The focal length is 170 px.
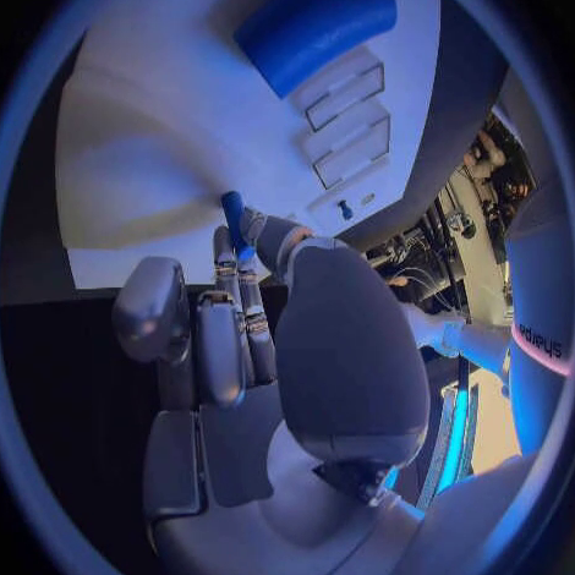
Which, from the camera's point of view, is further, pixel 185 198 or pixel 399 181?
pixel 399 181

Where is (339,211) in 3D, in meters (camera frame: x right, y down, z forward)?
(0.078, -0.092, 0.229)

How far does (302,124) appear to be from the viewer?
0.312 ft

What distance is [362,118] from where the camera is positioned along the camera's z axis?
3.29 inches

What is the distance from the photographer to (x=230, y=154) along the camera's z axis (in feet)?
0.32

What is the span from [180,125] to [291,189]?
0.375 feet

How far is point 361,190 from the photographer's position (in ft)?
0.63

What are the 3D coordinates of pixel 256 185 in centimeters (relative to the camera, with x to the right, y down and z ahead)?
(-2.8, -7.4, 13.6)

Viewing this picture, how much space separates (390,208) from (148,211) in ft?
1.35

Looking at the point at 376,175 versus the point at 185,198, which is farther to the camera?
the point at 376,175

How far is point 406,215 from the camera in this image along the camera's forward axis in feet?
1.34

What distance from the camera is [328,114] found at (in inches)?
3.17

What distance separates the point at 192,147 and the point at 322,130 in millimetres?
86

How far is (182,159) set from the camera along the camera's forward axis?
3.29 inches

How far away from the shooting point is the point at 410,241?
118.9 cm

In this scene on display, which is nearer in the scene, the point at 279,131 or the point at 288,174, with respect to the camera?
the point at 279,131

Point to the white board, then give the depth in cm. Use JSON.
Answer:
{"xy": [165, 141], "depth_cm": 6.7}

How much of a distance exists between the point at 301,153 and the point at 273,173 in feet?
0.09
